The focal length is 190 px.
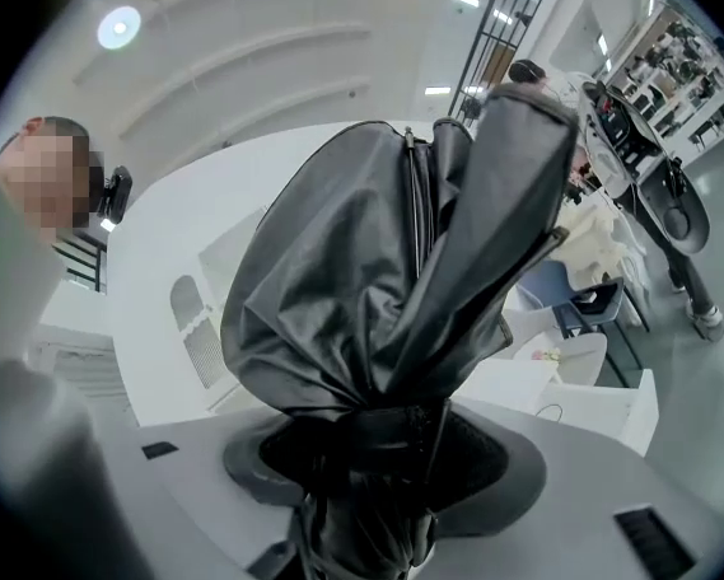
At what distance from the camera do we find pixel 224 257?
3.056 feet

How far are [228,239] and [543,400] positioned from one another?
137.9cm

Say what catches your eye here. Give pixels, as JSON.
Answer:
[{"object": "folded black umbrella", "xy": [391, 279]}]

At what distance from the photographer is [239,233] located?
895 mm

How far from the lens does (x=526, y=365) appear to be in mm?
405

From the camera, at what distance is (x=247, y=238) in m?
0.953

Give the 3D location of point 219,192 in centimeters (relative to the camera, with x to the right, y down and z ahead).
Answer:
(-107.7, -73.2, 120.8)

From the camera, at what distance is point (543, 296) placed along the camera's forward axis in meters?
0.843

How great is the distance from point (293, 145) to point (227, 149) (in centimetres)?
70.8

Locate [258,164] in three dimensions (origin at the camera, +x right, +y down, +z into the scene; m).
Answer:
(-0.817, -0.977, 1.287)

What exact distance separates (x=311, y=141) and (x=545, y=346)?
84.98 inches

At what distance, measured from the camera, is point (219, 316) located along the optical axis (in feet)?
2.303

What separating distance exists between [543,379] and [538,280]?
0.964 meters

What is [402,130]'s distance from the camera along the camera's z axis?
1437mm

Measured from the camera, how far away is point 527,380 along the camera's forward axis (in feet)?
1.160
